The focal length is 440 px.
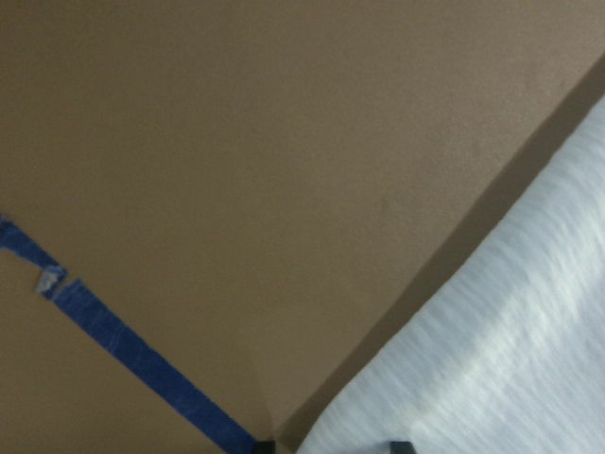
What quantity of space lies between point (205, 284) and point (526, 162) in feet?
0.399

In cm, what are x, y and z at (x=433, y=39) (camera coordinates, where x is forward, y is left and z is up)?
(14.7, -4.4, 6.4)

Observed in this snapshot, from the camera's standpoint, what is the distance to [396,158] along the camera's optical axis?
0.149m

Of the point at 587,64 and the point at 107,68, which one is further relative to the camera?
the point at 587,64

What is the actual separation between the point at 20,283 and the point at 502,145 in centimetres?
16.4

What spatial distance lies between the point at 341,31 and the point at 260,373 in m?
0.115

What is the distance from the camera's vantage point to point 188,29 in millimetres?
131

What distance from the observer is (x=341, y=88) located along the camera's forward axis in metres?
0.142

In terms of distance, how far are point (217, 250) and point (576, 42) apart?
0.147 metres

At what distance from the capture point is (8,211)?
127 millimetres

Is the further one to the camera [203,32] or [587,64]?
[587,64]

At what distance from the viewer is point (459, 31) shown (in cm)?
14.8

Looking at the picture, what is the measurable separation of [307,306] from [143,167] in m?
0.069

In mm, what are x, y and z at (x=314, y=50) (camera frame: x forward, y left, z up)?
(139, -4, 57)

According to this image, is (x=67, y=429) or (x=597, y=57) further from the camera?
(x=597, y=57)

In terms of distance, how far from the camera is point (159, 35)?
0.129 meters

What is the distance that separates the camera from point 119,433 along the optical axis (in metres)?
0.142

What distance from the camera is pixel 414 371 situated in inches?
5.86

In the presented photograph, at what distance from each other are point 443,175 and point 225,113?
7.7cm

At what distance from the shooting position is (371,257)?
15.2 cm

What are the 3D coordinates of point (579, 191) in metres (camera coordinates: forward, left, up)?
(0.150, -0.095, 0.013)
